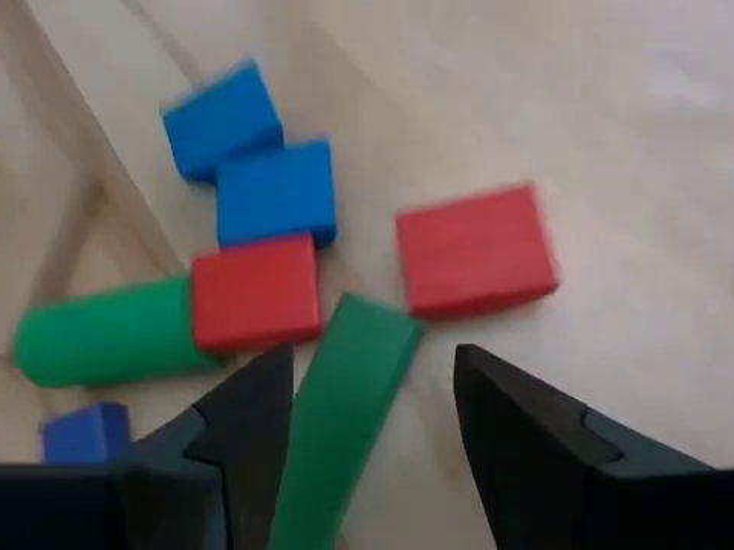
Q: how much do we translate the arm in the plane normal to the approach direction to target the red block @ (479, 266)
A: 28 mm right, 13 mm up
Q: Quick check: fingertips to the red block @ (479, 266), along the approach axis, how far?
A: Roughly 25 mm
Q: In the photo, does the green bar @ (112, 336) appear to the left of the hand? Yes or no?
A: Yes
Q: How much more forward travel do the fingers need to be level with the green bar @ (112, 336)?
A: Roughly 38 mm
